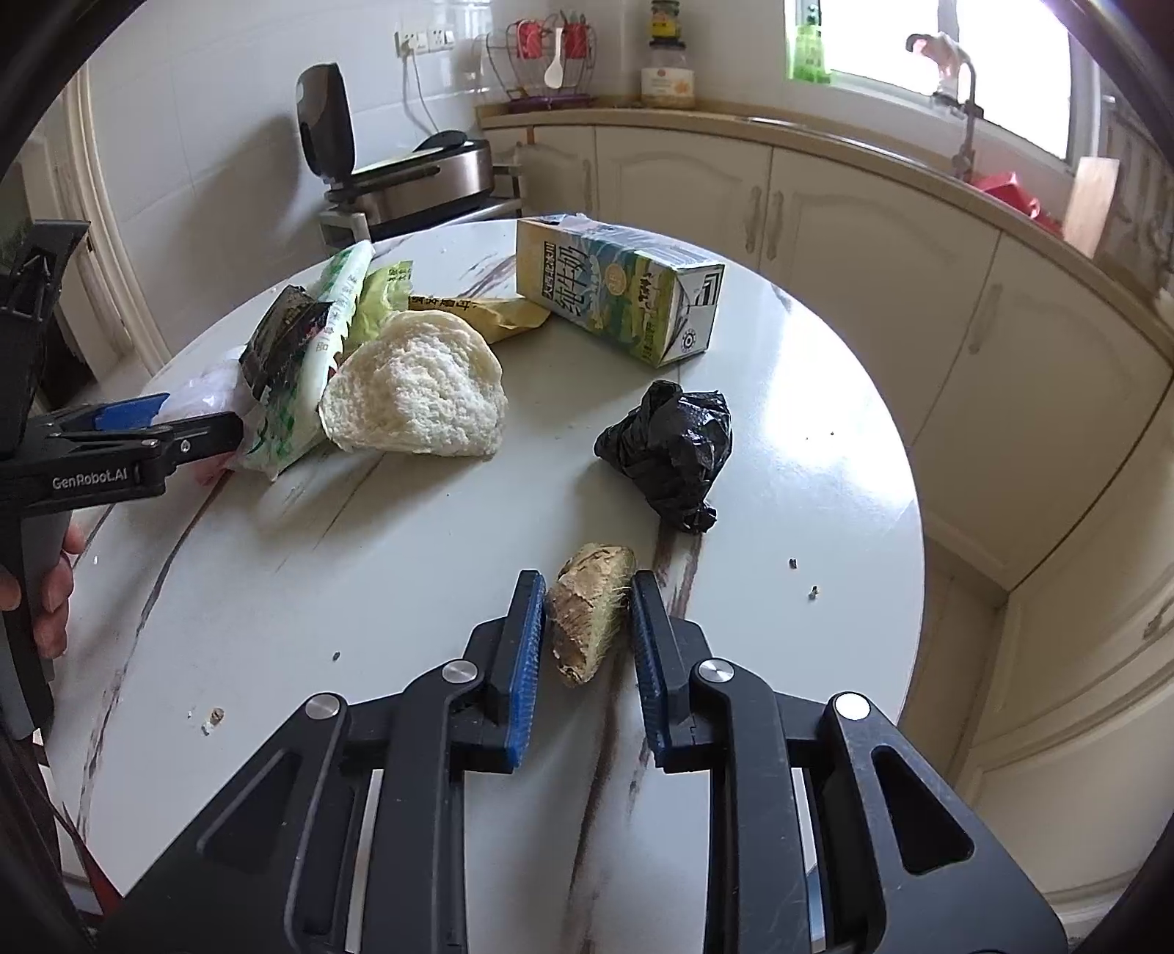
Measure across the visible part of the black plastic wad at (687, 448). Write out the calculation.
True size ~ 3.4 cm
Endpoints: (642, 493), (728, 408)
Size in pixels = sqrt((728 - 642)**2 + (493 - 408)**2) = 121 px
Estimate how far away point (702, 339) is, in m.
0.18
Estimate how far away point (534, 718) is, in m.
0.10
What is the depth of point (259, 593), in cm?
12.0
